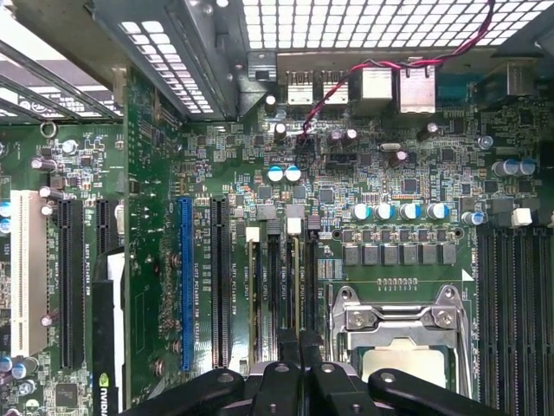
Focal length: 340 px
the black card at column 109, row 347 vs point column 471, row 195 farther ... point column 471, row 195
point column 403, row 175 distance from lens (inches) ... 7
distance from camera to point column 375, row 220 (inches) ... 7
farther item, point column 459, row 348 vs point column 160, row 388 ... point column 459, row 348
